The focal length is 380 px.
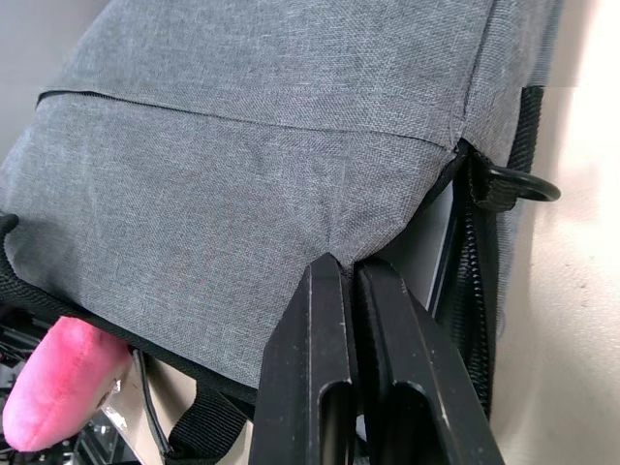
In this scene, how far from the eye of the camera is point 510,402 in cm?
12.3

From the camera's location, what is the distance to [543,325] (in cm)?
11.9

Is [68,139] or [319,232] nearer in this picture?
[319,232]

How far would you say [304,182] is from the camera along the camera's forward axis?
10.4 centimetres

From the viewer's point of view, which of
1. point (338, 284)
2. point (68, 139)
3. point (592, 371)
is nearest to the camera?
point (338, 284)

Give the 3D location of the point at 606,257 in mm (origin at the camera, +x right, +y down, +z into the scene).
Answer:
(89, 8, 112)

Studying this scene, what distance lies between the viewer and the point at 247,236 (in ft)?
0.361

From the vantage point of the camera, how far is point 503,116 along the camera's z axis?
3.76 inches

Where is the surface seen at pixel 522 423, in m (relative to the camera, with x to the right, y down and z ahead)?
(0.069, 0.063, 0.120)

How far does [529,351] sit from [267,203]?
0.097m

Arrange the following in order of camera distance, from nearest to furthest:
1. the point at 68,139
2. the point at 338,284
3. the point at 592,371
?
the point at 338,284 < the point at 592,371 < the point at 68,139

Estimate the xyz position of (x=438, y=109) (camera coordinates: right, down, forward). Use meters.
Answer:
(0.031, -0.029, 0.091)

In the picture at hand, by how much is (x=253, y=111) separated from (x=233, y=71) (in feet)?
0.067

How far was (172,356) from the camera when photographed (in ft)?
0.390

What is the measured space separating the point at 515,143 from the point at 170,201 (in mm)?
108

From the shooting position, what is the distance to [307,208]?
0.102m

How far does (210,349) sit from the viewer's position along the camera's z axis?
10.7 centimetres

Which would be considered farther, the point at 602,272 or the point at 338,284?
the point at 602,272

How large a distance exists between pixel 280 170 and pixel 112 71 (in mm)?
102

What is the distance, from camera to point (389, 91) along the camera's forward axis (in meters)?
0.096

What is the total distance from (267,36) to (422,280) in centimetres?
9.3

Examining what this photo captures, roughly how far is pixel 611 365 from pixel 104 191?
0.581 feet
